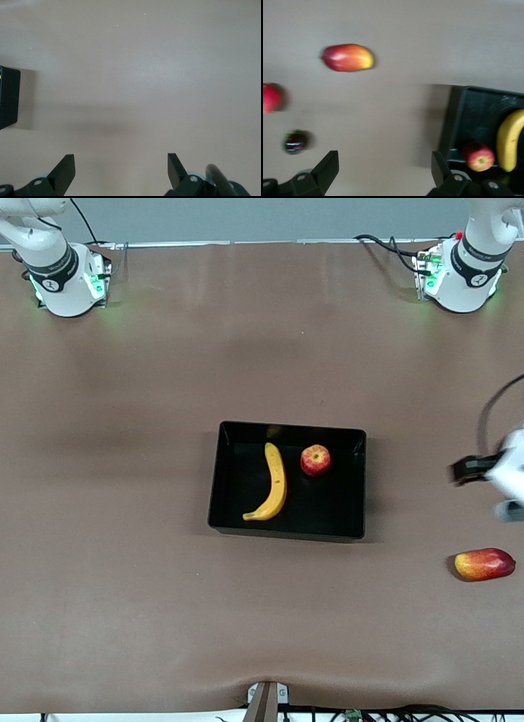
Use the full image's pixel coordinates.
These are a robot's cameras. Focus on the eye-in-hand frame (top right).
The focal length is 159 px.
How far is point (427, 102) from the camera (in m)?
0.44
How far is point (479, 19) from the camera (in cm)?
39.3
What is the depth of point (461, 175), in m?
0.11
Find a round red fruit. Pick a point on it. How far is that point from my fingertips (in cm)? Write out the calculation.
Where the fingertips would meet: pixel (384, 159), depth ~ 16.4 cm
Round red fruit: pixel (270, 98), depth ~ 39.0 cm
Forward = object depth - fingertip depth = 39.0 - 16.4 = 22.6 cm
Right of the fingertips ~ -29.9 cm
Down from the fingertips ~ -6.6 cm
Distance = sqrt(forward**2 + right**2 + down**2) = sqrt(22.6**2 + (-29.9)**2 + (-6.6)**2) = 38.1 cm
